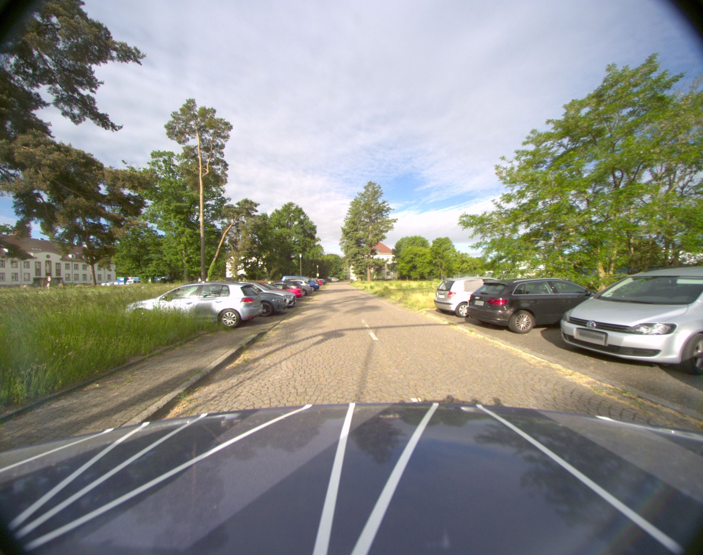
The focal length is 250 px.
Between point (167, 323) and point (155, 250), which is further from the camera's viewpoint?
point (155, 250)

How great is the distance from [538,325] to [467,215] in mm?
8367

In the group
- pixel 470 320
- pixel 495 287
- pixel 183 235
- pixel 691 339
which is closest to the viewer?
pixel 691 339

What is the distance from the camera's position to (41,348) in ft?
11.2

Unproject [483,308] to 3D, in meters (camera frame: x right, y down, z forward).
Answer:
(3.59, 0.78, 6.77)

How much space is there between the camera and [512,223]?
12556 mm

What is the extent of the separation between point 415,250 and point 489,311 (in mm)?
71849

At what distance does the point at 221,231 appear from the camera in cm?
5833

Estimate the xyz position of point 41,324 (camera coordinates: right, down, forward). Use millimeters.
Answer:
(-5586, 787, 4424)

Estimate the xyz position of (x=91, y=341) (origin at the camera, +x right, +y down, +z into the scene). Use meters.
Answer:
(-4.55, 1.07, 4.29)

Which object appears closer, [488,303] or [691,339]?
[691,339]

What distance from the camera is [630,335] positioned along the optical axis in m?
3.85

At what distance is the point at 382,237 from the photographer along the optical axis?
69.7 meters

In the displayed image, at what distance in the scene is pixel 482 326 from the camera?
8.00 meters

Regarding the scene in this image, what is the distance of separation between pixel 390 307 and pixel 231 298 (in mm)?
8120

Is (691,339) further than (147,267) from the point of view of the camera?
No

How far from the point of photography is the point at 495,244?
1149cm

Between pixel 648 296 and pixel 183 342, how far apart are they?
10.4 m

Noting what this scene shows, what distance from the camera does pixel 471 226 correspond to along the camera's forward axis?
1326cm

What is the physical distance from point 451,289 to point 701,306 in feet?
18.4

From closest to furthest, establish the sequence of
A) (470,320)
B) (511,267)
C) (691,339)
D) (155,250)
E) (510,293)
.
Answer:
(691,339), (510,293), (470,320), (511,267), (155,250)

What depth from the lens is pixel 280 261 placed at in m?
68.9

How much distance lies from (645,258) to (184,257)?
60.1m
